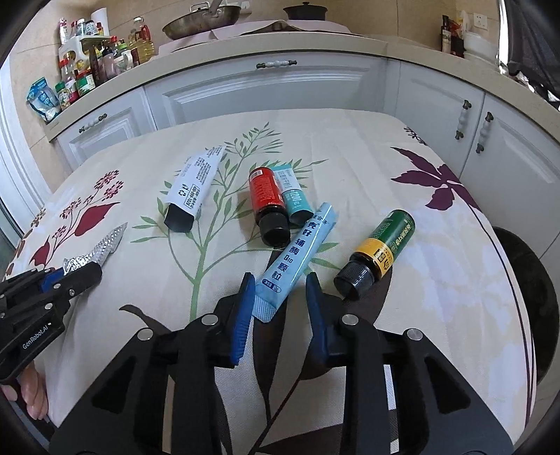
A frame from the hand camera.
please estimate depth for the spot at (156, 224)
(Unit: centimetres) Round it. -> Maybe 18 cm.
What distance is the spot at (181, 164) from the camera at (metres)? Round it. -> 0.25 m, roughly.
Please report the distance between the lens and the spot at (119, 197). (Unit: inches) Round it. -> I'd estimate 9 in.
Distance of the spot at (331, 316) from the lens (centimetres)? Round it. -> Around 8 cm.
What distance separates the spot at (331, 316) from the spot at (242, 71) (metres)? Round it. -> Looks like 0.64 m.
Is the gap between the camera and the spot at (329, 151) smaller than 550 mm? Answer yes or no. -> Yes
